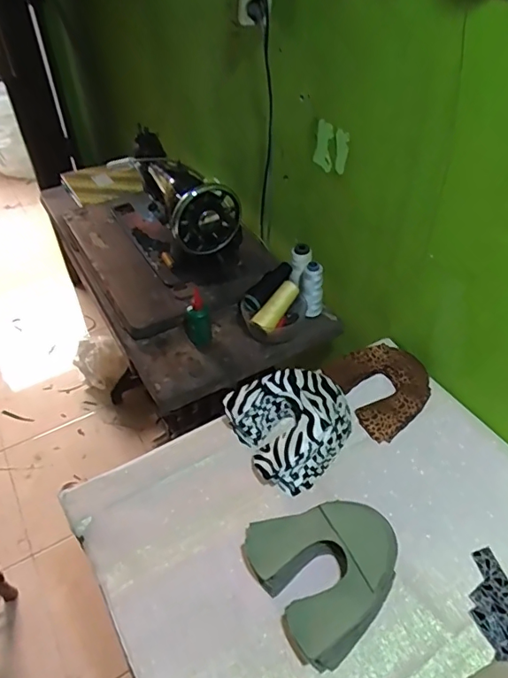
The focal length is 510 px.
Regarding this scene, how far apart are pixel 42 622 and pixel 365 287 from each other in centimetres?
117.7

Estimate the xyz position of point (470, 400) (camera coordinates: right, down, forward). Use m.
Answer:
(0.346, 0.098, 0.818)

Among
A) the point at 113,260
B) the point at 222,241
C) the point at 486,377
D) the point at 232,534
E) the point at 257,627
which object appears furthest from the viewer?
the point at 113,260

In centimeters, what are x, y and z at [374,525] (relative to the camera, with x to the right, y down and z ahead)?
(15.2, 23.4, 64.3)

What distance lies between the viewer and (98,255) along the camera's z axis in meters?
1.194

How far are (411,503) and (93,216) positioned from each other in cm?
94.8

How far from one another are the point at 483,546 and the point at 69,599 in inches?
44.05

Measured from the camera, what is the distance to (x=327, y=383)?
31.52 inches

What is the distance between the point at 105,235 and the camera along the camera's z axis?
4.013ft

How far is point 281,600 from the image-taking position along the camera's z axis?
2.093ft

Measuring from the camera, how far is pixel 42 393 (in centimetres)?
186.1

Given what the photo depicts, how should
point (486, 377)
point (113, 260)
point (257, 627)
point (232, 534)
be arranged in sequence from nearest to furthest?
point (257, 627) < point (232, 534) < point (486, 377) < point (113, 260)

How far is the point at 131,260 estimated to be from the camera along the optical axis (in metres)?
1.114

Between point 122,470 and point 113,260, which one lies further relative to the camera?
point 113,260

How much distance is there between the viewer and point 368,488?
743 mm

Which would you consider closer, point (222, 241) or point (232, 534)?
point (232, 534)

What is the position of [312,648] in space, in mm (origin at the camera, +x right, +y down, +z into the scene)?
(65, 341, 566)

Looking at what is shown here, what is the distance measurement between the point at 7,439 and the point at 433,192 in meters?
1.544

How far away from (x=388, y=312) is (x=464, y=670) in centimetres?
55.0

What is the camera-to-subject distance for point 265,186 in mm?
1084

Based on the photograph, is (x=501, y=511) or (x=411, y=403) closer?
(x=501, y=511)

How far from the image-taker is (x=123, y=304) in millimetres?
1029

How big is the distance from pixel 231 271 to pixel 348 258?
239 millimetres
